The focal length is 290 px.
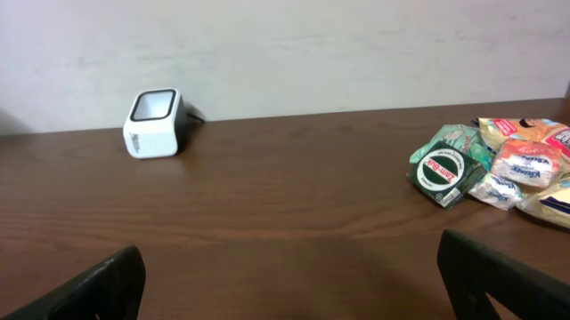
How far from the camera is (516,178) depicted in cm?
31.0

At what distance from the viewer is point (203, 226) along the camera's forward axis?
1.145 feet

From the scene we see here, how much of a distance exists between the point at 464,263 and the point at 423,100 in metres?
0.579

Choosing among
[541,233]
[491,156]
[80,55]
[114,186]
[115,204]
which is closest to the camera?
[541,233]

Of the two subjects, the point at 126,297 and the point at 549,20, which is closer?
the point at 126,297

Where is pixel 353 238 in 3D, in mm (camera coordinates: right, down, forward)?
(77, 87, 314)

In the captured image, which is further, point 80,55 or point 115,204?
point 80,55

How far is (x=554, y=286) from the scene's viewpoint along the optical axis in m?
0.061

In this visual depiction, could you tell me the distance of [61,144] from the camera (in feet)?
1.930

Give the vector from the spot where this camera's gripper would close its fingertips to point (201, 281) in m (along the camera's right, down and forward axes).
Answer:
(-0.079, 0.086, 0.188)

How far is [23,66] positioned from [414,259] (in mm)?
773

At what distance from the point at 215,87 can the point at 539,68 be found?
62.8 centimetres

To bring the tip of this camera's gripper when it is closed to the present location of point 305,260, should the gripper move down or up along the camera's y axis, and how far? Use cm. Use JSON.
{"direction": "down", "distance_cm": 7.0}

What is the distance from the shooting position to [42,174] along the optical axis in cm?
48.7

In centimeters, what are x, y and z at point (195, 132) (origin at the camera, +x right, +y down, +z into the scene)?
(-17.7, -5.5, 58.7)

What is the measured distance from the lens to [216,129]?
1.926ft

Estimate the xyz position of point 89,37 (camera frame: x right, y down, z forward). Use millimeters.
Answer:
(-367, -231, 545)

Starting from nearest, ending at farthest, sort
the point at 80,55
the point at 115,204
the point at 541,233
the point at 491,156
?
the point at 541,233
the point at 491,156
the point at 115,204
the point at 80,55

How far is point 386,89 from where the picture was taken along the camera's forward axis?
57.7 centimetres

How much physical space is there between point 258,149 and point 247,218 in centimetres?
17.0

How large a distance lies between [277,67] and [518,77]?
0.471m

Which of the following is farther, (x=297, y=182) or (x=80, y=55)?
(x=80, y=55)

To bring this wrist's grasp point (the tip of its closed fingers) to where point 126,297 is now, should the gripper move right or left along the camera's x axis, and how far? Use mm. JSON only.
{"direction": "left", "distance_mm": 46}

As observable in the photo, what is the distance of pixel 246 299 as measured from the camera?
0.263m

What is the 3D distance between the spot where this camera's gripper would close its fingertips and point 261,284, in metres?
0.201

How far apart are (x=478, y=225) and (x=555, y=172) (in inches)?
3.51

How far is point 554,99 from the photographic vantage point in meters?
0.583
